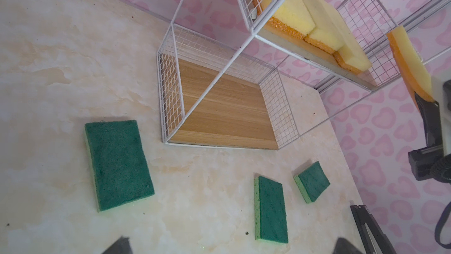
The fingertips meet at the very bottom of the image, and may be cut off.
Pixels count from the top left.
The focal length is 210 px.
What is the distance that the fingertips are from the dark green sponge located at column 270, row 207? A rough figure will do.
=> 35 cm away.
